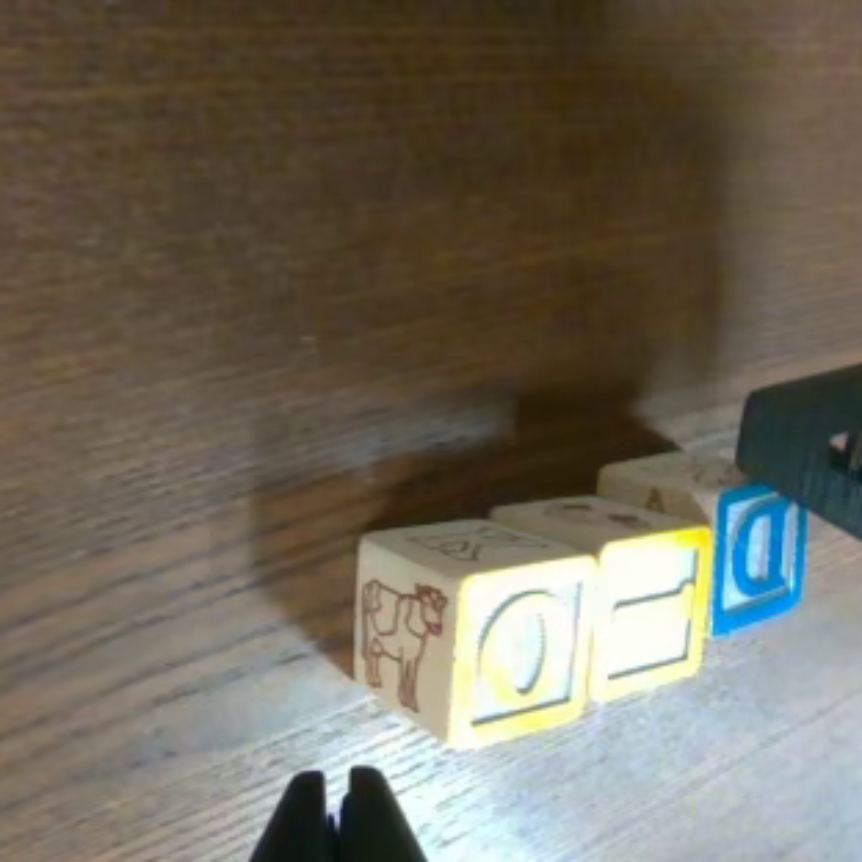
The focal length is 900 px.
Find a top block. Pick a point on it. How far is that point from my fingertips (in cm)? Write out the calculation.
Where the fingertips would meet: pixel (336, 817), depth ≈ 9.5 cm
Top block: pixel (689, 484), depth ≈ 17.8 cm
Ahead = object depth - fingertip depth = 17.8 - 9.5 = 8.3 cm
Right of the fingertips ≈ 6.9 cm
Down from the fingertips ≈ -3.7 cm
Distance = √(ahead² + right² + down²) = √(8.3² + 6.9² + (-3.7)²) = 11.4 cm
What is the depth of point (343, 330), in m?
0.157
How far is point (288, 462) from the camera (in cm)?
15.6
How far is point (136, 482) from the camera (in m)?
0.142
